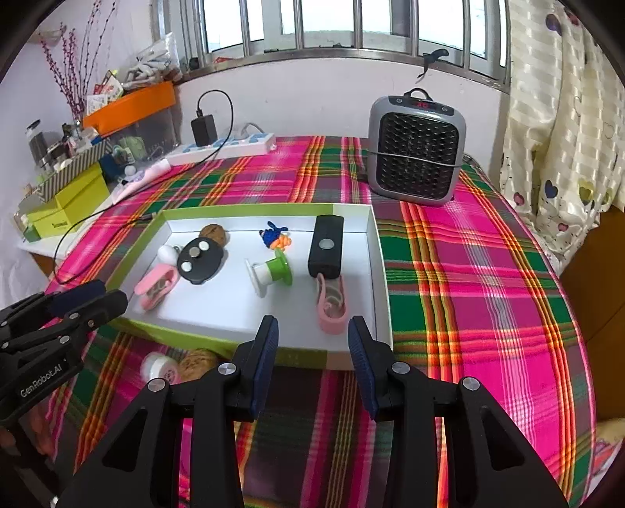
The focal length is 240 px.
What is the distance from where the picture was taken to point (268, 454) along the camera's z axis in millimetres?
112

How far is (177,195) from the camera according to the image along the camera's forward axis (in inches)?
13.39

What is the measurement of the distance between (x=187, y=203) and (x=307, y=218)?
0.20 m

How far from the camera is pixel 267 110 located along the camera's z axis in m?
0.53

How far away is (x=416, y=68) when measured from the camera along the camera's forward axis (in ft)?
1.28

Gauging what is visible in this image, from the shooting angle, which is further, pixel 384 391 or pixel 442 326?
pixel 442 326

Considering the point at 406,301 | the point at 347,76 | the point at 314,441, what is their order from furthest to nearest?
1. the point at 347,76
2. the point at 406,301
3. the point at 314,441

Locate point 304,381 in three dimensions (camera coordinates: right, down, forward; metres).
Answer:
(-0.004, 0.080, 0.147)

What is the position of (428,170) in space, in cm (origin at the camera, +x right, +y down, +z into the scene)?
(13.7, -10.6, 24.2)

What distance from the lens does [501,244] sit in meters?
0.23

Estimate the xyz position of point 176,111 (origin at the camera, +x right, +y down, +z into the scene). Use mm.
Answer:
(-402, -452, 532)

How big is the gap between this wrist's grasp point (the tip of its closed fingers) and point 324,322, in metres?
0.03

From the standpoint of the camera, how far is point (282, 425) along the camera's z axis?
126 millimetres

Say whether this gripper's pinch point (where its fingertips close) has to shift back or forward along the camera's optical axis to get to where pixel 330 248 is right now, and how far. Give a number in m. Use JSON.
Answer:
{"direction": "forward", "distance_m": 0.070}

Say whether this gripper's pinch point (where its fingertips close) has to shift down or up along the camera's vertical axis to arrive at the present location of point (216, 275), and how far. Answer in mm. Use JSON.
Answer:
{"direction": "up", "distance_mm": 24}

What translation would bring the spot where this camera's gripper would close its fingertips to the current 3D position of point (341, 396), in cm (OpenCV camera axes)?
(1.9, 5.1, 1.0)

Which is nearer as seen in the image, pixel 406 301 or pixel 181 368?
pixel 181 368

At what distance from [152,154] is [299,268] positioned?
0.58 m

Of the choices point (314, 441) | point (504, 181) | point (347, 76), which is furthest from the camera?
point (504, 181)

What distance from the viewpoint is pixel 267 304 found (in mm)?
191

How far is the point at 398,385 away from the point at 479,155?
2.289 feet

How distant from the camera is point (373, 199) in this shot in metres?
0.29

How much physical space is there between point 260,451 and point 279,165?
0.39 m

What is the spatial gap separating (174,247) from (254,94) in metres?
0.51

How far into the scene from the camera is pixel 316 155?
41.0cm

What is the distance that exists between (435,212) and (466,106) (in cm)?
43.6

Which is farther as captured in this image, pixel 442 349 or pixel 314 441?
pixel 442 349
